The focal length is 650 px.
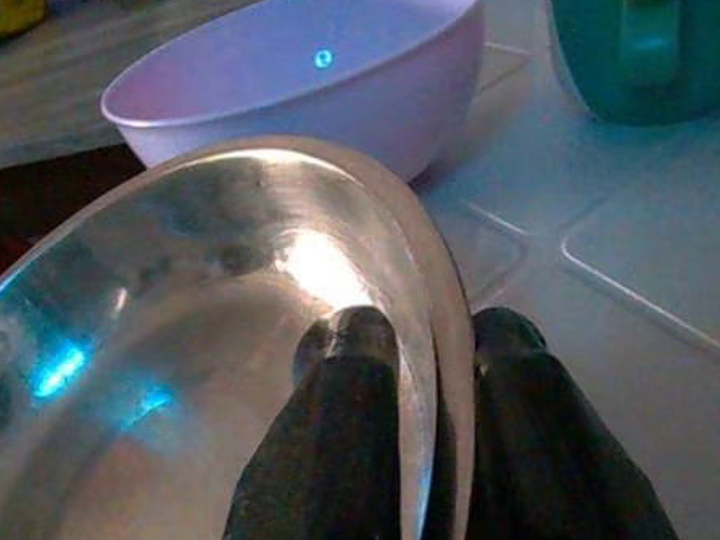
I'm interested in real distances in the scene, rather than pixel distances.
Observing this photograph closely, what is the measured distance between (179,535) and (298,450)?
0.080 metres

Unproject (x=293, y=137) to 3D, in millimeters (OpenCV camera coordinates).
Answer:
(-14, -27, 136)

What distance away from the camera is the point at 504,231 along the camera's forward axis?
0.196 meters

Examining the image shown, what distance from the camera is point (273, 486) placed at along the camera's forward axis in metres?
0.062

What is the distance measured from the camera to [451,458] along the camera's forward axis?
73mm

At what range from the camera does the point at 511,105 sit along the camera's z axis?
263 mm

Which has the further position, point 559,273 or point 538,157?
point 538,157

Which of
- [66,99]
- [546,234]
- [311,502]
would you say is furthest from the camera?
[66,99]

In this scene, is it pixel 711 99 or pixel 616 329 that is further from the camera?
pixel 711 99

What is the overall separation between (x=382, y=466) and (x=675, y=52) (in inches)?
6.66

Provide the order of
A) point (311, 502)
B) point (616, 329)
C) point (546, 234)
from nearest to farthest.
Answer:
point (311, 502)
point (616, 329)
point (546, 234)

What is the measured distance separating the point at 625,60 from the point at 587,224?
50 millimetres

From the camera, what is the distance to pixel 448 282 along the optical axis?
3.57 inches

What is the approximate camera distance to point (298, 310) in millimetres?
150

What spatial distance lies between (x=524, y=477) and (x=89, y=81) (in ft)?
1.642

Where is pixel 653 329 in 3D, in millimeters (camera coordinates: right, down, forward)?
(67, 14, 148)

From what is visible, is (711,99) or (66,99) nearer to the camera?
(711,99)

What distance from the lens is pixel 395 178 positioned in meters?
0.116

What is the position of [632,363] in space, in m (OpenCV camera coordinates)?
(0.060, 0.021, 0.142)

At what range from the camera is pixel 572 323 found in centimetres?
15.7

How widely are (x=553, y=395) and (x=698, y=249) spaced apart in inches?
4.49

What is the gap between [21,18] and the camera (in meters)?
0.800
